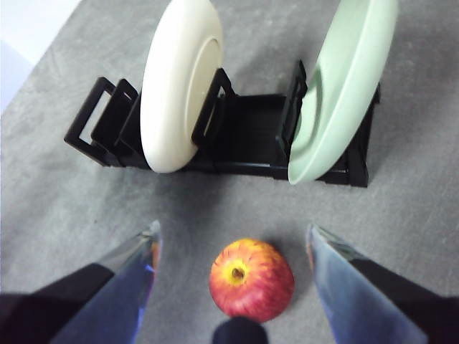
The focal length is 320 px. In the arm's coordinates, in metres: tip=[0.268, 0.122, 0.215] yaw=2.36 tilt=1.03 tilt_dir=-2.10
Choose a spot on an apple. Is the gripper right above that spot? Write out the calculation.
Apple: at (251, 278)
Spot straight below the gripper: (321, 323)
Error right in the image ≈ -0.044 m
Error up in the image ≈ 0.027 m
Image right, in the arm's axes = (cos(yaw), sin(yaw)) = (cos(2.36), sin(2.36)) = (-0.710, 0.704)
Image up, in the arm's axes = (-sin(yaw), cos(yaw)) = (-0.704, -0.710)
Move = error right * image right + error up * image up = -0.044 * (-0.710, 0.704) + 0.027 * (-0.704, -0.710) = (0.012, -0.050) m
Goal = tip + move = (0.268, 0.122) + (0.012, -0.050) = (0.280, 0.072) m
Distance to move = sqrt(0.012^2 + (-0.050)^2) = 0.051 m
Lined up (within 0.02 m)? 0.051 >= 0.02, so no
